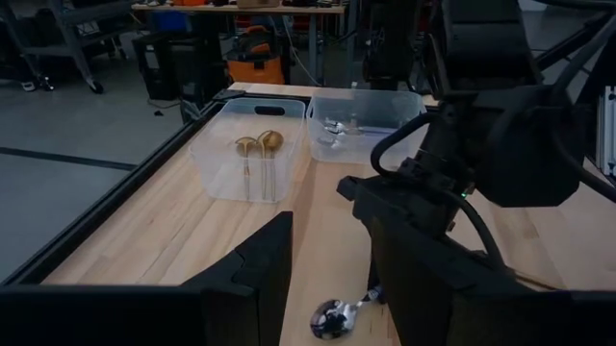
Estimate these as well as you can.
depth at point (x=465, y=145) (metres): 0.234
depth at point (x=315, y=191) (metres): 0.472
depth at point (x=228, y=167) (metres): 0.435
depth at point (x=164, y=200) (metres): 0.462
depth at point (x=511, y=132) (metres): 0.185
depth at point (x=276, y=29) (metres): 3.033
